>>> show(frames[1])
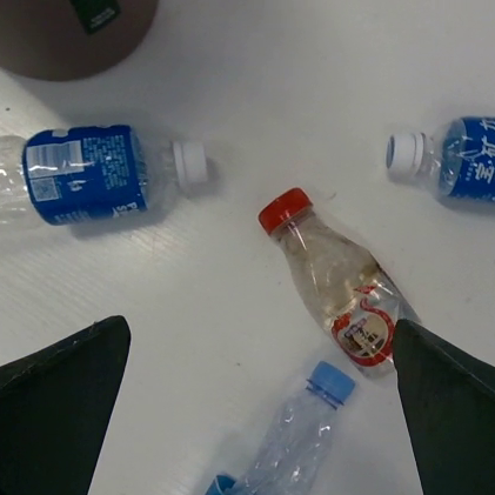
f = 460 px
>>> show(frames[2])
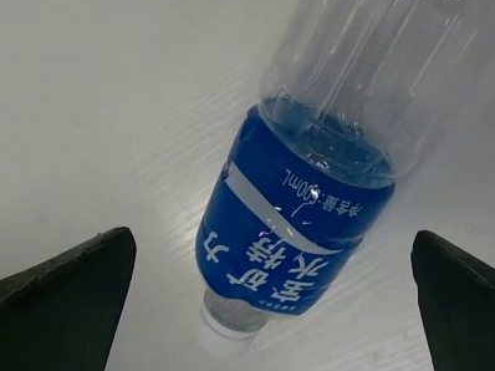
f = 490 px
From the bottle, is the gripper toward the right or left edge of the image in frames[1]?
left

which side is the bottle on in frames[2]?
right

